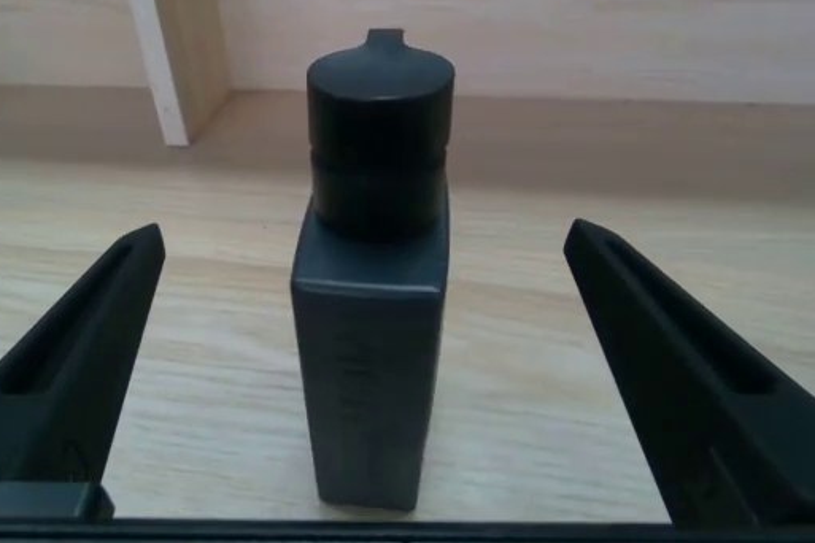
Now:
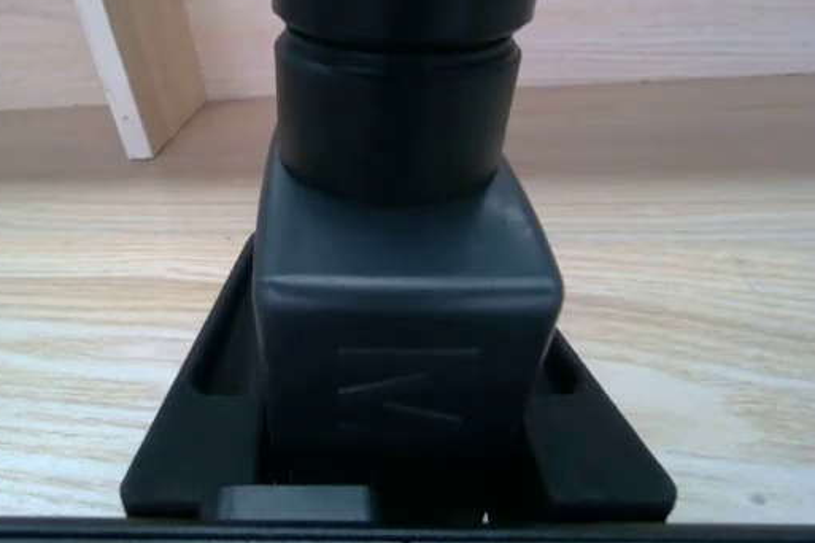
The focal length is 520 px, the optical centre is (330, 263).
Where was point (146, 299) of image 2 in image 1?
[197, 276]
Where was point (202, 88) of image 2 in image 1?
[228, 77]
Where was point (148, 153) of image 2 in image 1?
[185, 141]
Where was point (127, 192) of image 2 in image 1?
[169, 178]
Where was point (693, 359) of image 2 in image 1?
hidden
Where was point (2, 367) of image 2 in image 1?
hidden
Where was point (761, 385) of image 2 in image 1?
hidden
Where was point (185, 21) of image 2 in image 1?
[218, 17]
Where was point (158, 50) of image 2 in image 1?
[195, 45]
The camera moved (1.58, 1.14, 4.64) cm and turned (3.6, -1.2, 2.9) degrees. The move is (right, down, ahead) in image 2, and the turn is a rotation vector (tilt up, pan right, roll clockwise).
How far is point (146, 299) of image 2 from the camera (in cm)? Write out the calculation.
Same point in image 1: (197, 276)
Lens distortion: small
Without the rotation = (197, 276) rotated by (-3.6, 1.2, -2.9) degrees = (210, 315)
Disparity in x = 210 - 146 = 64 px
Pixels from centre = 210 - 330 = -120 px
Depth = (focal length * move right - pixels from centre * move ahead) / disparity = (520 * 1.58 - (-120) * 4.64) / 64 = (821.6 - (-556.8)) / 64 = 1378.4 / 64 = 21.5 cm
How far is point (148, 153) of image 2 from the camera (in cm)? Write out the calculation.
Same point in image 1: (185, 141)
Lens distortion: small
Without the rotation = (185, 141) rotated by (-3.6, 1.2, -2.9) degrees = (193, 183)
Disparity in x = 193 - 148 = 45 px
Pixels from centre = 193 - 330 = -137 px
Depth = (focal length * move right - pixels from centre * move ahead) / disparity = (520 * 1.58 - (-137) * 4.64) / 45 = (821.6 - (-635.68)) / 45 = 1457.28 / 45 = 32.4 cm
